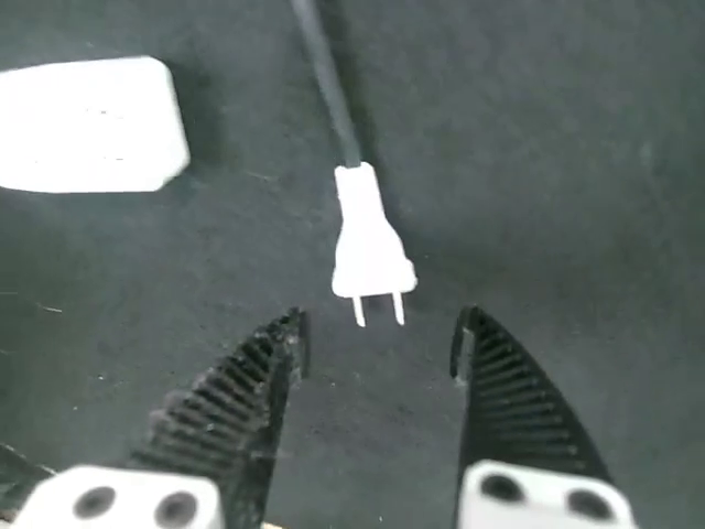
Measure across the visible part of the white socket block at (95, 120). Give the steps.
True size ≈ 3.3 cm
Edge pixels: (95, 61), (95, 192)
Size in pixels = 192 - 61 = 131 px
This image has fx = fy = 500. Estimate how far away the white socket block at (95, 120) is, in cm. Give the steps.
Distance from the camera = focal length · true size / size in pixels = 500 · 3.3 / 131 = 12.6 cm
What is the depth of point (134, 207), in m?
0.153
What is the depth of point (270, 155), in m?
0.142
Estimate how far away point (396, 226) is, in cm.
15.1
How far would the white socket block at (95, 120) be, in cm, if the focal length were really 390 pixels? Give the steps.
Distance from the camera = focal length · true size / size in pixels = 390 · 3.3 / 131 = 9.8 cm
